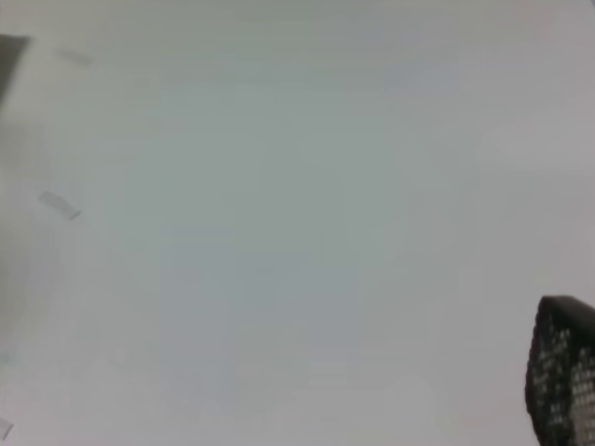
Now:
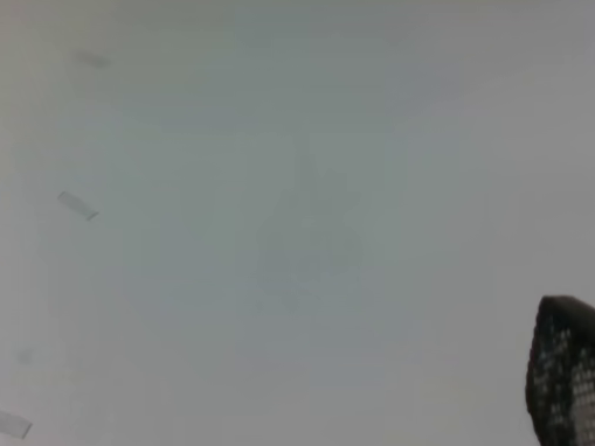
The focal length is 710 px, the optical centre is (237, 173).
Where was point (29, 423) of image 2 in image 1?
[10, 424]
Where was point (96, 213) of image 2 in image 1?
[78, 212]
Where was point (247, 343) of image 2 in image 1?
[229, 343]
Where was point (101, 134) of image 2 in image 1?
[84, 133]
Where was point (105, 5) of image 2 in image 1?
[89, 3]
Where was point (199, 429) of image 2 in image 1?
[181, 429]
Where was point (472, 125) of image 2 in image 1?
[455, 125]
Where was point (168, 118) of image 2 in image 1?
[152, 117]
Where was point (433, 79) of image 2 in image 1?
[416, 80]
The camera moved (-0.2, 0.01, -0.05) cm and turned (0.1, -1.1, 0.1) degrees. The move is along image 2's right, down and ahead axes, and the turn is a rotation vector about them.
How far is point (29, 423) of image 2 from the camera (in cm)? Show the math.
In image 1: (10, 424)
Lens distortion: small
Without the rotation = (10, 424) rotated by (-0.1, 1.1, -0.1) degrees = (25, 424)
Disparity in x = 25 - 29 = -4 px, too small to triangulate
Depth by eye: about 38.1 cm
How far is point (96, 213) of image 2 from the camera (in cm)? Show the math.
In image 1: (78, 212)
Lens distortion: small
Without the rotation = (78, 212) rotated by (-0.1, 1.1, -0.1) degrees = (92, 213)
Disparity in x = 92 - 96 = -4 px, too small to triangulate
Depth by eye: about 46.9 cm
